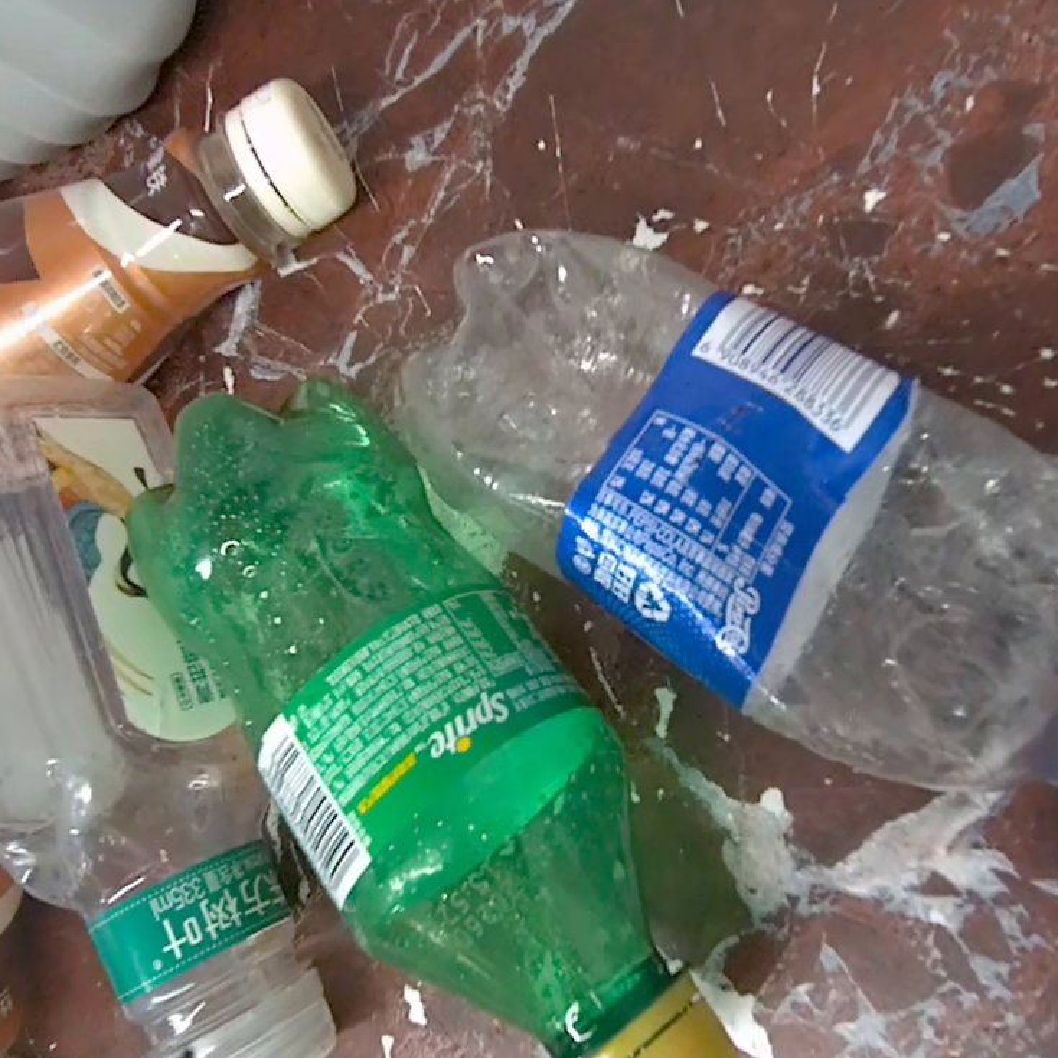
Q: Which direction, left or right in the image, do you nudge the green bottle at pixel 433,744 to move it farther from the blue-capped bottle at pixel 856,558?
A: Left.
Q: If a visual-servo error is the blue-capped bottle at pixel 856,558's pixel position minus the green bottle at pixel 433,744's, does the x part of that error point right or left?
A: Right.
